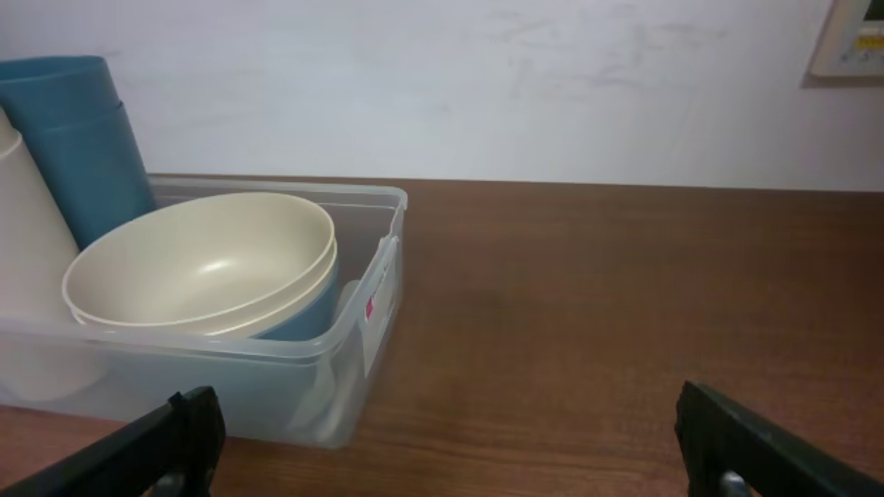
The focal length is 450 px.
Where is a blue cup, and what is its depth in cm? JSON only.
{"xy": [87, 158], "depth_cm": 30.8}
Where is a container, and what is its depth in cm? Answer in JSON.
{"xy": [290, 385], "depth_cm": 23.5}
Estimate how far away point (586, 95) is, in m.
0.55
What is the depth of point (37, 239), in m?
0.27
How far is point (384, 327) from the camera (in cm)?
33.3
